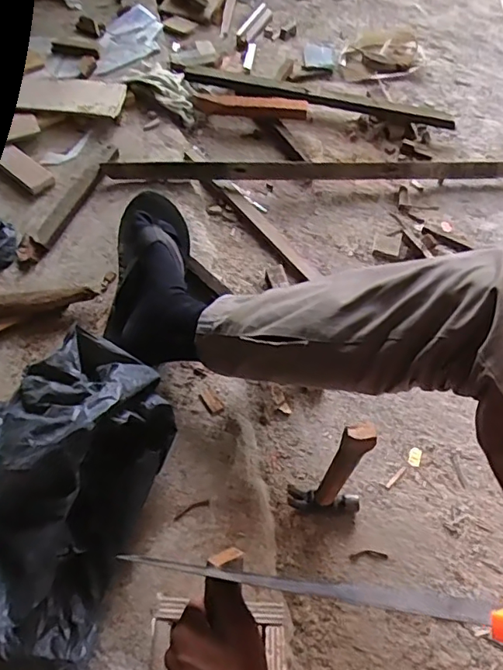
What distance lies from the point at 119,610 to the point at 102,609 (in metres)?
0.020

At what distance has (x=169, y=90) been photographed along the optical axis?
1.082 metres

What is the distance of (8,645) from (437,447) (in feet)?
1.836

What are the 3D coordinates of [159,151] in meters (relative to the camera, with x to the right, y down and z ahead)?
(-0.180, -0.359, 1.023)

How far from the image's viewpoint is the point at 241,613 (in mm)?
403

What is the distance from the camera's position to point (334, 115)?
111.1 centimetres

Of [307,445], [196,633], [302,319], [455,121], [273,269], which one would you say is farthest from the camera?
[455,121]

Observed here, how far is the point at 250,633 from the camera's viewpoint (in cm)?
39.6

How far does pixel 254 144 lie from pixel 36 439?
778 millimetres

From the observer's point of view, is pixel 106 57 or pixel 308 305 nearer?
pixel 308 305

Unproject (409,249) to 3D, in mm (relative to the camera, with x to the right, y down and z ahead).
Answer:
(278, -151, 920)

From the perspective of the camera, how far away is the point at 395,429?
74.5cm

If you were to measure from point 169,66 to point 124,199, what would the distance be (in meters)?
0.408

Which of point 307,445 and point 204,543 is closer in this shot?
point 204,543

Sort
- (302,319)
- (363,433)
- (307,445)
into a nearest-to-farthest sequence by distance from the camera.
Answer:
1. (363,433)
2. (302,319)
3. (307,445)

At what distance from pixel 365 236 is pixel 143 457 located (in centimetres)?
57.5

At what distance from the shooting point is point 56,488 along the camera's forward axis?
526 millimetres

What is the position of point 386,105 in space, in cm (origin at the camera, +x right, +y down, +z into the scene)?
(28.5, -48.3, 110.1)

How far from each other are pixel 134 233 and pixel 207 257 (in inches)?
6.36

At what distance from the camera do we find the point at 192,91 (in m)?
1.114

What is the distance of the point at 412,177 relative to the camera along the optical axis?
1015 millimetres

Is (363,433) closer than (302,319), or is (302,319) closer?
(363,433)

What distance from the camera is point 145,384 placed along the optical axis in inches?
23.92
